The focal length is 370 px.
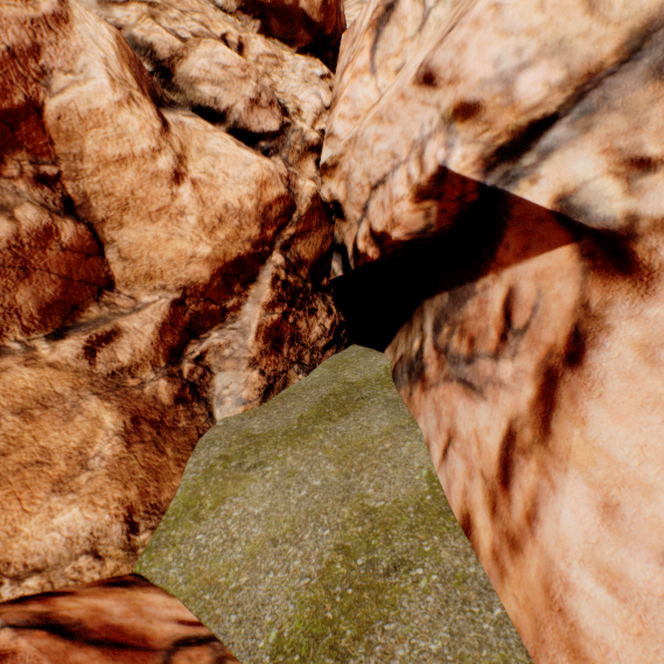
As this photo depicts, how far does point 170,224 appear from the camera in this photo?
667cm

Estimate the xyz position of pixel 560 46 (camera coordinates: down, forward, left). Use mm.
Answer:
(-3155, 4323, -2521)

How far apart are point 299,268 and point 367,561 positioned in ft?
20.3

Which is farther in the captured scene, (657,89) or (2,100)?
(2,100)

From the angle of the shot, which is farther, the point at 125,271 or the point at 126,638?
the point at 125,271

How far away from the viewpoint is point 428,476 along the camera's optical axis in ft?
20.2

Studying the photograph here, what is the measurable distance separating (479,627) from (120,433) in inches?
229

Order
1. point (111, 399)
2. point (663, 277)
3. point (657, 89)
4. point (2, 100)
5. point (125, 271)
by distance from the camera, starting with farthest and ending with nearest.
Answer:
1. point (125, 271)
2. point (111, 399)
3. point (2, 100)
4. point (657, 89)
5. point (663, 277)

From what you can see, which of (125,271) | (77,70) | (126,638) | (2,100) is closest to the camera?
(126,638)

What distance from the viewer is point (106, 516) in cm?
538

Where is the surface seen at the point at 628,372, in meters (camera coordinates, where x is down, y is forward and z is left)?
(0.36, 3.34, -2.58)

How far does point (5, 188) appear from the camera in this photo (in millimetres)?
5321

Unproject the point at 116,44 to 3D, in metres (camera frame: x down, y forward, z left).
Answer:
(-4.41, 5.78, 3.33)

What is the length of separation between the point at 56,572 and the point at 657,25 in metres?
9.13

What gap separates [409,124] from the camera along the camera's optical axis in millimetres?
6453

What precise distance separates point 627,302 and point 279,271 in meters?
6.39

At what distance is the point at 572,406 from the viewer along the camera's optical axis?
12.4 feet

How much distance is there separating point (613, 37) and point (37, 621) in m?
8.66

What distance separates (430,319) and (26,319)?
709 centimetres

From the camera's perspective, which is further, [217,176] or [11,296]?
[217,176]

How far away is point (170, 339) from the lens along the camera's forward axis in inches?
297

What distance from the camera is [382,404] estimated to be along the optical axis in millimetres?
8449

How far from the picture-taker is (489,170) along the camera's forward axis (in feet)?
15.9
